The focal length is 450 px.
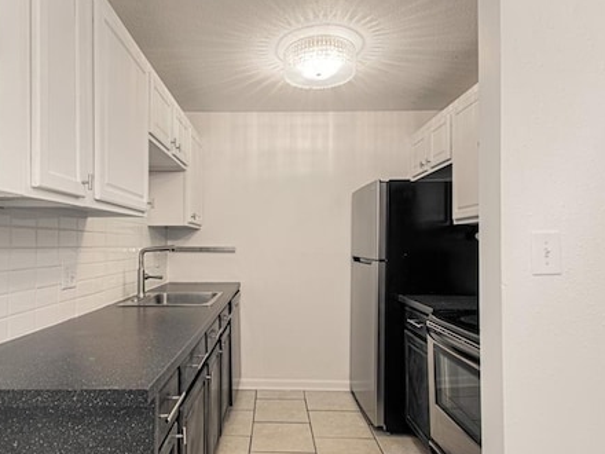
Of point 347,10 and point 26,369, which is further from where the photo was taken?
point 347,10

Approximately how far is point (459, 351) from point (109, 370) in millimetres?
1441

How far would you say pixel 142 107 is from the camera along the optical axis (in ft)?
6.82

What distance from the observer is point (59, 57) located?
1.33 metres

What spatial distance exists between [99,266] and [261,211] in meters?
1.73

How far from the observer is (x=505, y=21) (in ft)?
4.73

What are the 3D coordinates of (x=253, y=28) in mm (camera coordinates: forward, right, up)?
(2423, -263, 1052)

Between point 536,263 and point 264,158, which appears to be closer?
point 536,263

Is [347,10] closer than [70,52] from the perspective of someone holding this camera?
No

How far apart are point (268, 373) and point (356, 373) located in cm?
80

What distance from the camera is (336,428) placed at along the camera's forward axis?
9.98 ft

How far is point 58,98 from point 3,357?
80 centimetres

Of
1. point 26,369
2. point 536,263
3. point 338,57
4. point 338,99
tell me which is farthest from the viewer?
point 338,99

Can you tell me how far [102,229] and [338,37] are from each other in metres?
1.67

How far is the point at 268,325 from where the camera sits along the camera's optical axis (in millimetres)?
3872

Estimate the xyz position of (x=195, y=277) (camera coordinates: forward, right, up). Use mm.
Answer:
(3892, -937, -441)

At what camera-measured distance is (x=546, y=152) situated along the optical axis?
143 centimetres

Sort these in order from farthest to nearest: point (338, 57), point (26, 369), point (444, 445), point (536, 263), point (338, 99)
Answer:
point (338, 99)
point (338, 57)
point (444, 445)
point (536, 263)
point (26, 369)

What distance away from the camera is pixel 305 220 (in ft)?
12.9

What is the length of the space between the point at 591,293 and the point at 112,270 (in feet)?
7.61

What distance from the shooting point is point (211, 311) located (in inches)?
88.3

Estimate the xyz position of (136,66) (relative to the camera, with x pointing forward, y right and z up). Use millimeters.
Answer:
(2025, -750, 721)

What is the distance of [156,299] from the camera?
300 centimetres
